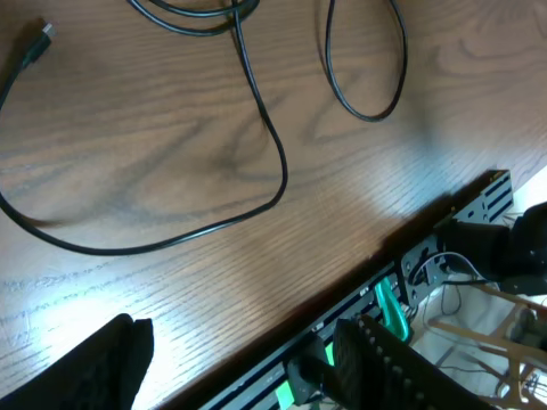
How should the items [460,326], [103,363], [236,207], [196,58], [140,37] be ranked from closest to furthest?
[103,363] < [140,37] < [196,58] < [236,207] < [460,326]

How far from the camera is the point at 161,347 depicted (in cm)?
28.2

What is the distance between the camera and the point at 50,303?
0.761 feet

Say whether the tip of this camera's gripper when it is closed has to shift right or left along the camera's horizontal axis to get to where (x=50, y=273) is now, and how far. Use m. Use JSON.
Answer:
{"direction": "left", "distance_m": 0.138}

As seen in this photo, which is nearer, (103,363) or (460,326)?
(103,363)

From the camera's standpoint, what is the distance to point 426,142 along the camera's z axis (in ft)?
1.588

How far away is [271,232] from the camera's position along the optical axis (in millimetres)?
341

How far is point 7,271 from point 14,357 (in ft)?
0.182

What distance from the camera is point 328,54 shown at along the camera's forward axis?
0.365 m

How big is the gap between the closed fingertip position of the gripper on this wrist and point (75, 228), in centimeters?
19.2

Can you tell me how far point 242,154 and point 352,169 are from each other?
0.141 meters

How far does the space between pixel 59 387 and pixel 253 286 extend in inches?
11.02

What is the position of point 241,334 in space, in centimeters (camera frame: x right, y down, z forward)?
(-2.9, 11.5, 32.7)

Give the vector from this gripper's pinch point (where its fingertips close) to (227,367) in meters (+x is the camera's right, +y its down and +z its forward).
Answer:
(-0.032, 0.108, 0.225)

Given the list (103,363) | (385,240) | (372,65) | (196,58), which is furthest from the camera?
(385,240)

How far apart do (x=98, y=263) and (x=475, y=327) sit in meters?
2.428

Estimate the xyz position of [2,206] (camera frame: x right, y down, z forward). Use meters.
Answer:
(-0.166, 0.001, 0.213)

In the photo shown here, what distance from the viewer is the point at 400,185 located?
1.495ft

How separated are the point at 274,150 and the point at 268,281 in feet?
0.394

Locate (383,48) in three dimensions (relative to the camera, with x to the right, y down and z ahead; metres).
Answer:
(0.122, -0.176, 0.425)

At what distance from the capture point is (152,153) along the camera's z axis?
0.269 metres

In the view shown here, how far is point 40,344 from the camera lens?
0.229m

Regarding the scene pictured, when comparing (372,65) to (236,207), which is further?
(372,65)

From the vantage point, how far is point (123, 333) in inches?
3.25

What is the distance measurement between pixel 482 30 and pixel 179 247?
0.544 meters

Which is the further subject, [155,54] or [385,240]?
[385,240]

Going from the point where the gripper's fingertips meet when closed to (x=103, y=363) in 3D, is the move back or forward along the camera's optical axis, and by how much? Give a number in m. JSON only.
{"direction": "back", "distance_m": 0.024}
